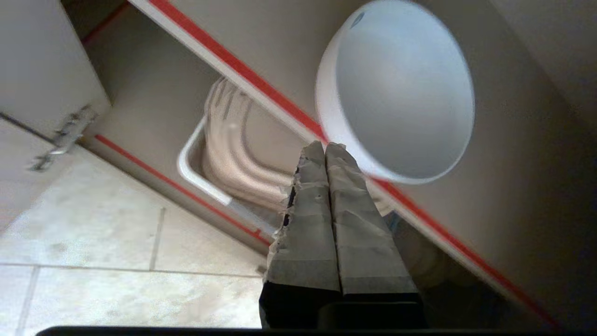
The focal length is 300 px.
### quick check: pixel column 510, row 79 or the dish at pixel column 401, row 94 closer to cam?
The dish at pixel column 401, row 94.

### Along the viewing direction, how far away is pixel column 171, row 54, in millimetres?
~593 millimetres.

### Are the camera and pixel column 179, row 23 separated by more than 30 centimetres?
No.

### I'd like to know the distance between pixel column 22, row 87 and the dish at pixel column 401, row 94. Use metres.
~0.343 metres.

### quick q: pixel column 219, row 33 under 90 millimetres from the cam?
No.

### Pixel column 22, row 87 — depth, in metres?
~0.283 metres.

